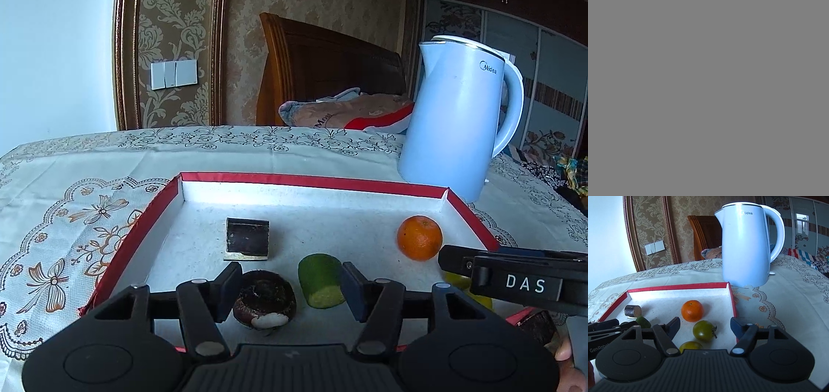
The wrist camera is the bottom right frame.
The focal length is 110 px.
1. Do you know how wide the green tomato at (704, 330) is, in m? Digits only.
0.034
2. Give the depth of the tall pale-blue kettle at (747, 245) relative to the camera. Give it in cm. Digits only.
25.3
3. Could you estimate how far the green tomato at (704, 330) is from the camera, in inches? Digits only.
6.1
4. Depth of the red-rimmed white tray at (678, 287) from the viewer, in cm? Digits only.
28.1
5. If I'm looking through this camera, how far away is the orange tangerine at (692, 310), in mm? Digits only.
194
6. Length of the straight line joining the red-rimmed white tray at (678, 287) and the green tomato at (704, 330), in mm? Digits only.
157
